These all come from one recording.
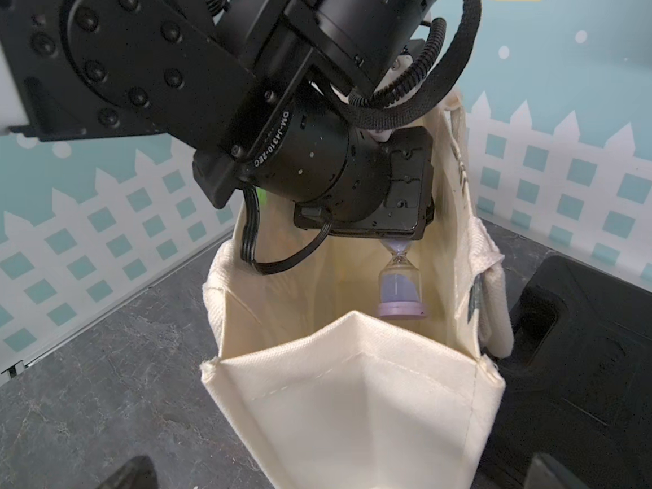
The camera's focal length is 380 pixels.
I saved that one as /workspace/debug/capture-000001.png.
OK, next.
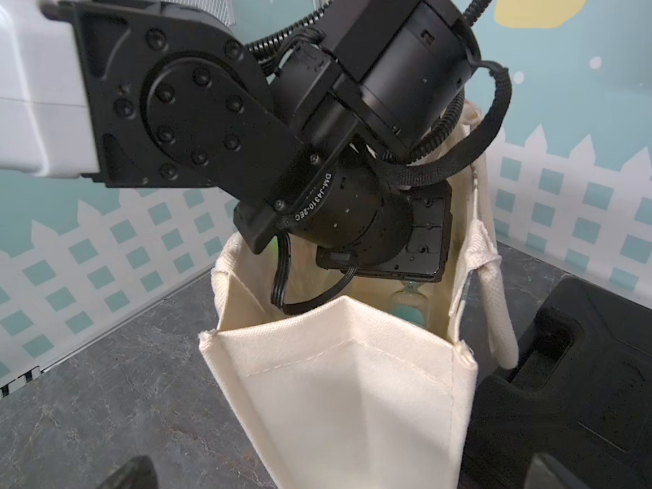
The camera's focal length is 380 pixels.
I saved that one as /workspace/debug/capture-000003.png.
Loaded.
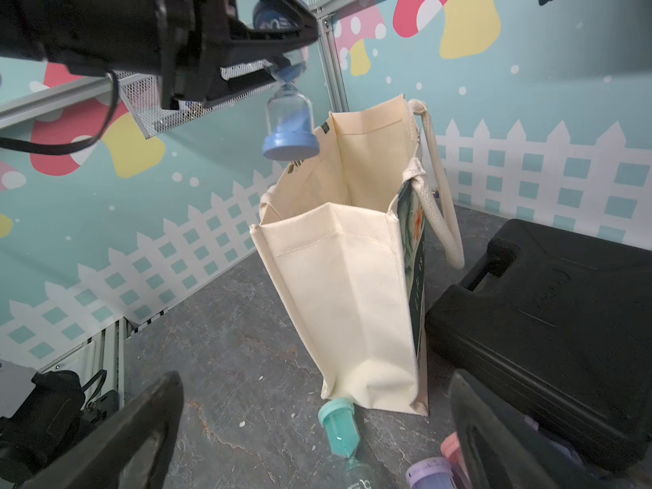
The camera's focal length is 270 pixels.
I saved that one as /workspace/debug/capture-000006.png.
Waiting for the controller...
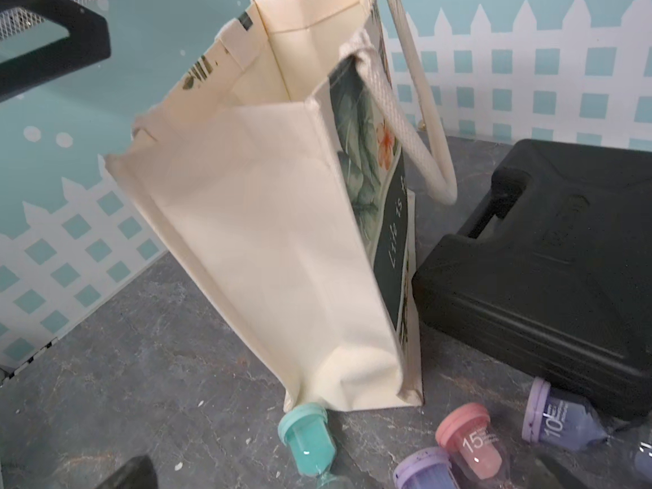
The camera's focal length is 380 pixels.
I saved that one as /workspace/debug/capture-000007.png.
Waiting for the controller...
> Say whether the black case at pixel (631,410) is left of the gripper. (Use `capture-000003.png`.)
No.
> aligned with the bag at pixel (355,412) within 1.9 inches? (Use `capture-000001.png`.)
No.
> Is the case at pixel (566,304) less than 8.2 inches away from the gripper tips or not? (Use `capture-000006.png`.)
No.
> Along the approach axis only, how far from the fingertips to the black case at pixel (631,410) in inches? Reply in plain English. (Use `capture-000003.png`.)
Approx. 6.7 inches.
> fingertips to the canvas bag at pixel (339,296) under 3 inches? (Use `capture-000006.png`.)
No.
